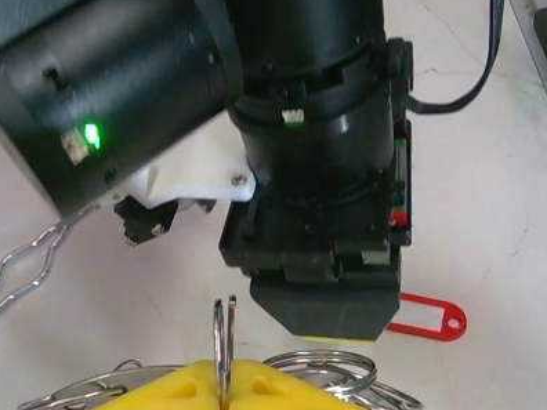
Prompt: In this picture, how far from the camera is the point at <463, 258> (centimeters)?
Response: Roughly 31.9 cm from the viewpoint.

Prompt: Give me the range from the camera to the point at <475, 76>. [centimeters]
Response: About 43.2 cm.

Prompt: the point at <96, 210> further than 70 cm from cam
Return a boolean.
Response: false

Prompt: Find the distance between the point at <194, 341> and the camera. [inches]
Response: Roughly 12.5 in.

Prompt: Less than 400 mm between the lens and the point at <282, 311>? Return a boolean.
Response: true

